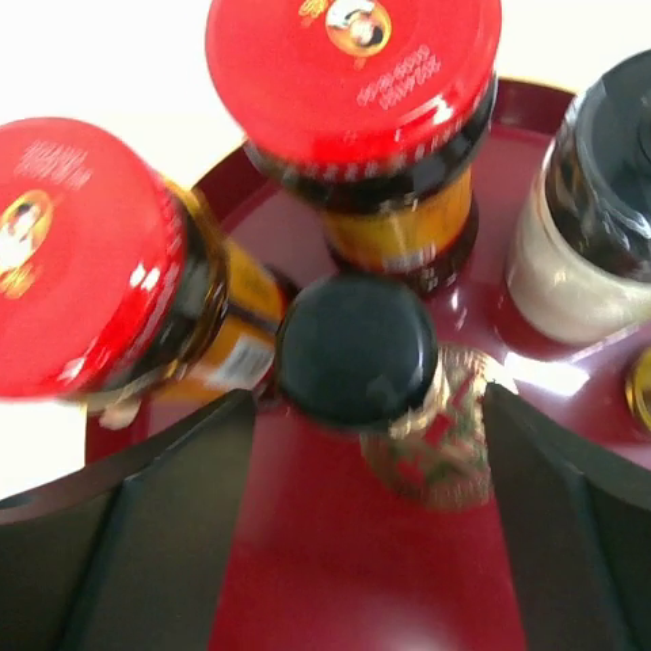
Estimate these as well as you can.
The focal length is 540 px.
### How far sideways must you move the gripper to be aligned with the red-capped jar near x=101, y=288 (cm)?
5.3 cm left.

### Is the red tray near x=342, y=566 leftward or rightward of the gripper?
Left.

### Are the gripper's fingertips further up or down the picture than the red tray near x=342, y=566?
Up.

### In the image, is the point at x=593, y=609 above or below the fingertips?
Below.

